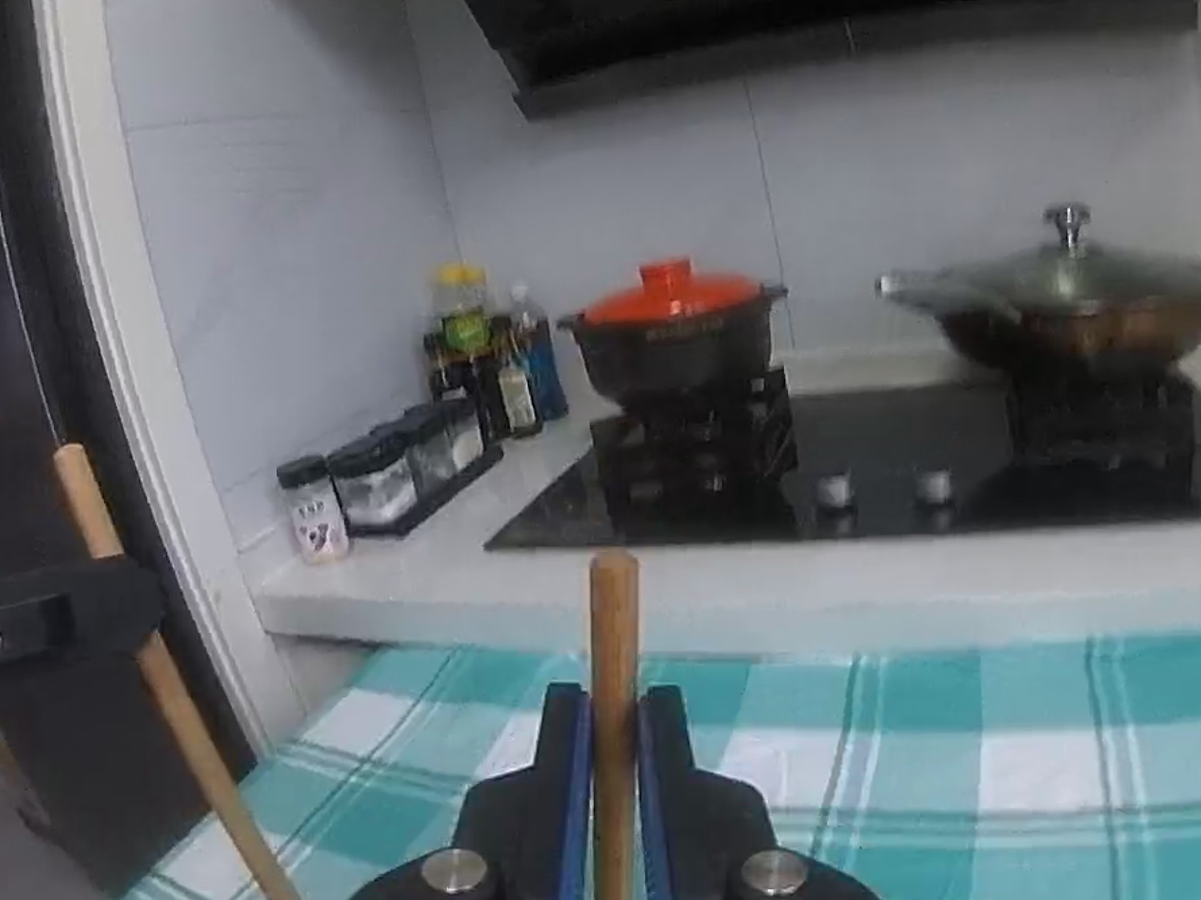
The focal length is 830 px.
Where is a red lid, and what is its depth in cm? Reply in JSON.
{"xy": [671, 293], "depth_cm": 82.3}
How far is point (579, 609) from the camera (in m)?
0.66
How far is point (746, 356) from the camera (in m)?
0.84
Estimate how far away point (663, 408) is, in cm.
86.6
